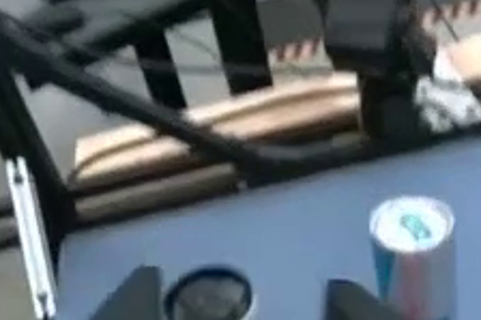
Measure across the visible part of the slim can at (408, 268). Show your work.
Physical size ≈ 4.8 cm
Edge pixels: (376, 268), (454, 268)
Size in pixels = 454 − 376 = 78 px
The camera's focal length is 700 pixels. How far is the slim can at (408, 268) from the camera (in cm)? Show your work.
Depth = focal length × physical size ÷ size in pixels = 700 × 4.8 ÷ 78 = 43.1 cm
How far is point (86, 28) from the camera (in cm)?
100.6
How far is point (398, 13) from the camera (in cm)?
63.9
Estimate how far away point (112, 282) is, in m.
0.677
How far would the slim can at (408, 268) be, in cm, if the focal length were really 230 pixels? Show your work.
Depth = focal length × physical size ÷ size in pixels = 230 × 4.8 ÷ 78 = 14.2 cm
